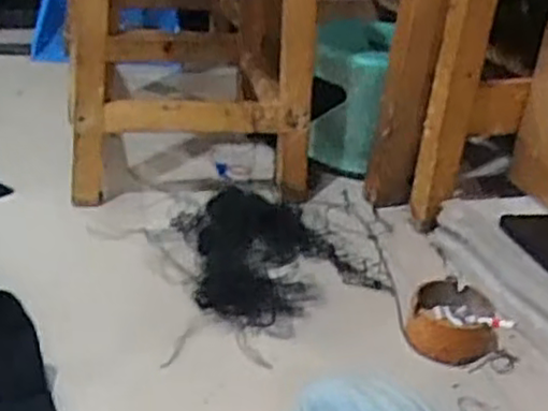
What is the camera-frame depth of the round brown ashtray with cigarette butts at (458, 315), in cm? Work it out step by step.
Edge pixels: (414, 294), (496, 350)
Real size parallel to the image plane ≈ 10.1 cm
Apparent size = √((496 - 414)² + (350 - 294)²) = 99 px
Focal length ≈ 750 px
Depth = focal length × real size / apparent size = 750 × 10.1 / 99 = 76.5 cm
